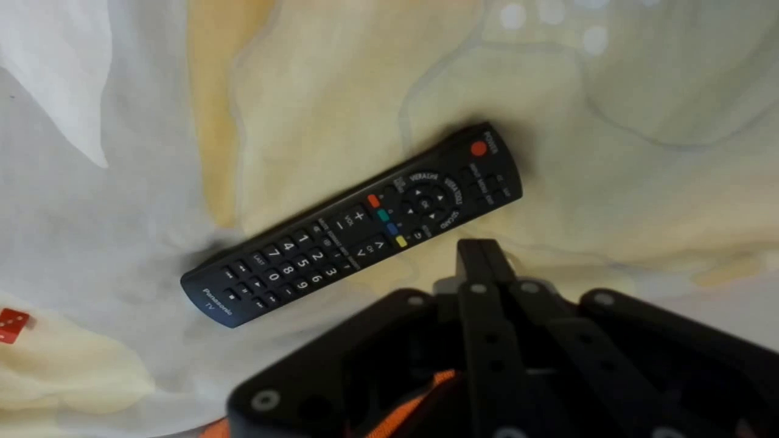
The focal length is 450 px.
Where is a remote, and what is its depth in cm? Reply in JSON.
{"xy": [353, 227], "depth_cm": 25.2}
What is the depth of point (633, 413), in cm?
7.3
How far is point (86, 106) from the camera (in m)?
0.23
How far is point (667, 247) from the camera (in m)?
0.28
